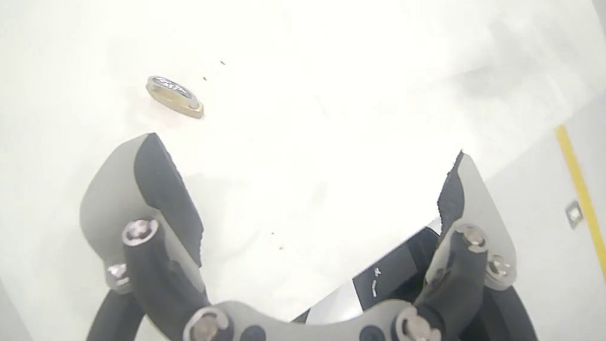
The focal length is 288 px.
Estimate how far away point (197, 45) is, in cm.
27.2
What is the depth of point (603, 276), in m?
1.532
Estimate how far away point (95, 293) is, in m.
0.220
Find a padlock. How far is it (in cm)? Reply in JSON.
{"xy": [175, 98], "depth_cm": 23.1}
